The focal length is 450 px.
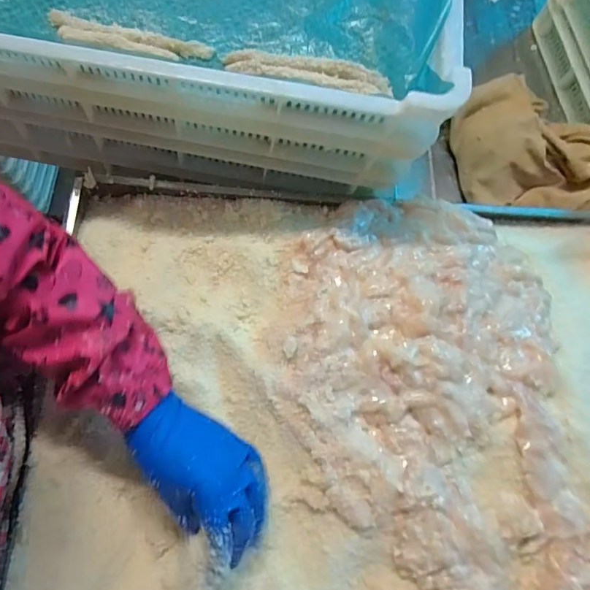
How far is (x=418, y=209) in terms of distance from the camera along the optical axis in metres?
0.51

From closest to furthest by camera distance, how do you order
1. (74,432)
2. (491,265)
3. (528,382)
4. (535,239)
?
(74,432)
(528,382)
(491,265)
(535,239)

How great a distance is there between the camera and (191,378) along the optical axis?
437 millimetres

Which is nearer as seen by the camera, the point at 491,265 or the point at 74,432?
the point at 74,432

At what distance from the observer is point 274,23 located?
427mm

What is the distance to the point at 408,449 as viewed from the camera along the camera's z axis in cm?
42.1

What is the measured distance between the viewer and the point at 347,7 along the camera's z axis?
0.45 meters

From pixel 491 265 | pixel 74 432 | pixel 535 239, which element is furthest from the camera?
pixel 535 239

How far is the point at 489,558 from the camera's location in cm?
40.4

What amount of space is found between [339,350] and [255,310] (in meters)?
0.09

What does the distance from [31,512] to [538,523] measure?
39.7 centimetres

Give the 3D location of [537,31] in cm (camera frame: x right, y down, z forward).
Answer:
(36.5, -41.3, 73.5)

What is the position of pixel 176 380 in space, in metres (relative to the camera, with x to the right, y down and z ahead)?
(-0.117, 0.080, 0.435)

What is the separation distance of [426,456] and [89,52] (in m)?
0.44

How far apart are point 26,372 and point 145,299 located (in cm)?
12.8

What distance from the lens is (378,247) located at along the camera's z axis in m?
0.47

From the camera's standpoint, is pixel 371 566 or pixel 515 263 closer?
pixel 371 566

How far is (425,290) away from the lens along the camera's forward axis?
451 millimetres

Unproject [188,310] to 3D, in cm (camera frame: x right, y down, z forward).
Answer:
(-11.0, 1.4, 45.0)

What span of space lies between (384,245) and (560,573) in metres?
0.27

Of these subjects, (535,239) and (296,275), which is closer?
(296,275)

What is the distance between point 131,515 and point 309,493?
0.15 meters

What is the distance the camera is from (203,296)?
468 millimetres
